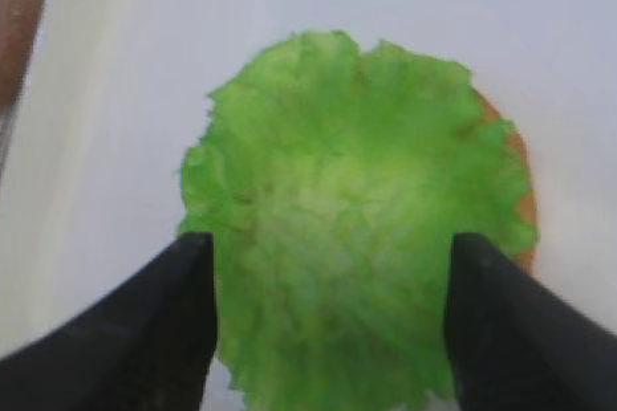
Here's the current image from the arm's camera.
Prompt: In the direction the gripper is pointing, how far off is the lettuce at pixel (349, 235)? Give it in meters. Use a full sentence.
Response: Along the gripper's pointing direction, the lettuce at pixel (349, 235) lies ahead of the fingertips by 0.031 meters.

